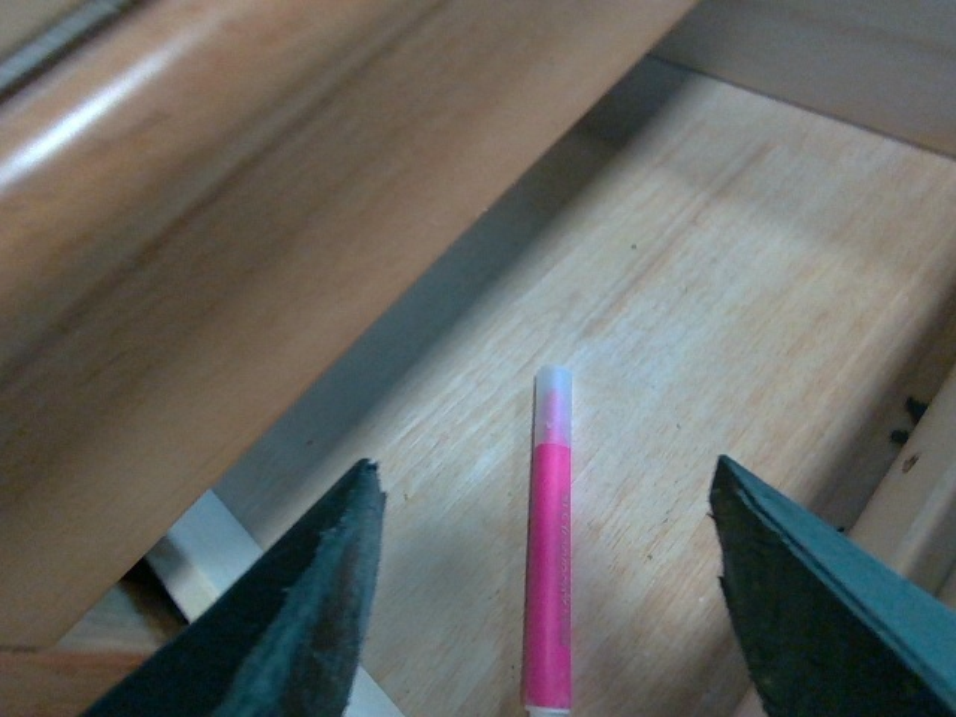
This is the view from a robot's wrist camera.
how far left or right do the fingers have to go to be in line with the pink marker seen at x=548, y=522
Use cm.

I'd say 1.8 centimetres to the right.

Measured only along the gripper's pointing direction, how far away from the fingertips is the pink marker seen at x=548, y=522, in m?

That'd be 0.093 metres.

